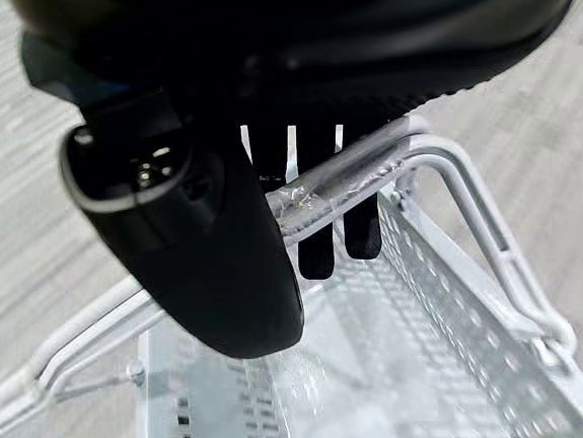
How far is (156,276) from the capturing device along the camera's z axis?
63 mm

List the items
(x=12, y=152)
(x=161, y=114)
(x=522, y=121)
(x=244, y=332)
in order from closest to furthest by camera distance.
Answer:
1. (x=161, y=114)
2. (x=244, y=332)
3. (x=522, y=121)
4. (x=12, y=152)

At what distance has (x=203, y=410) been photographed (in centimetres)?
25.7

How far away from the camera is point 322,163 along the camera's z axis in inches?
3.88

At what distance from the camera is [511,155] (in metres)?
0.786

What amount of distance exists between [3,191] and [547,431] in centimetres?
141.2

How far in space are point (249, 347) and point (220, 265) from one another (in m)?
0.037

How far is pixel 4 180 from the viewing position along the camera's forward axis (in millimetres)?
1039

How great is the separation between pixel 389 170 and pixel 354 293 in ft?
1.040

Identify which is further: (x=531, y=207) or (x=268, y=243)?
(x=531, y=207)

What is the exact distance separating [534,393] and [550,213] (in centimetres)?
71.0

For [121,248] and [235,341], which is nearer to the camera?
[121,248]

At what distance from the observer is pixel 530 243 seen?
672mm

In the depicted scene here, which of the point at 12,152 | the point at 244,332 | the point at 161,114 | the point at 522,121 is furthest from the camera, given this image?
the point at 12,152

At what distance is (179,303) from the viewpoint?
0.069 m

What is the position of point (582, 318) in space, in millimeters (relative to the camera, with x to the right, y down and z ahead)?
(563, 194, 590)

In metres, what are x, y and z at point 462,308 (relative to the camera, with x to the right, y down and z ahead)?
(0.111, 0.058, 0.199)

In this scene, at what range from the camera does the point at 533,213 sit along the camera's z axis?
704 millimetres

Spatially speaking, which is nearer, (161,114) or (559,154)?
(161,114)

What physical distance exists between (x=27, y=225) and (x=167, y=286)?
116.6cm

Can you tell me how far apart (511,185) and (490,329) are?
28.37 inches

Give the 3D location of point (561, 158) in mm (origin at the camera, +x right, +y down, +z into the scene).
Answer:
(674, -151, 768)

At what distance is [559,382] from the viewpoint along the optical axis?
15.7 centimetres
